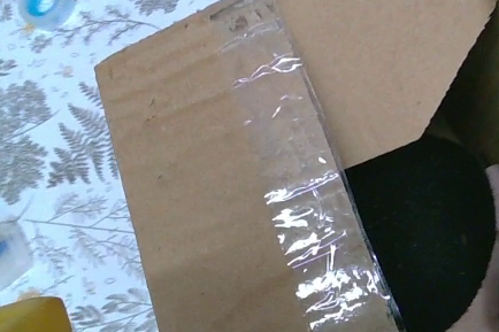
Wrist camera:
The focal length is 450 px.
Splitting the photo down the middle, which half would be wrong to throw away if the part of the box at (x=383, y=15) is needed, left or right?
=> Right
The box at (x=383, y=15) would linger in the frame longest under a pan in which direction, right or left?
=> Right
